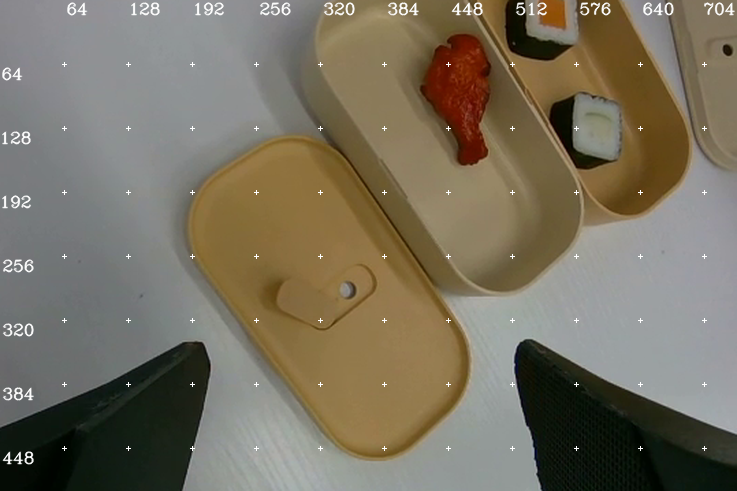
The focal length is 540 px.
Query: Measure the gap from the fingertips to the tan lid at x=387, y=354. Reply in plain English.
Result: Close to 0.161 metres.
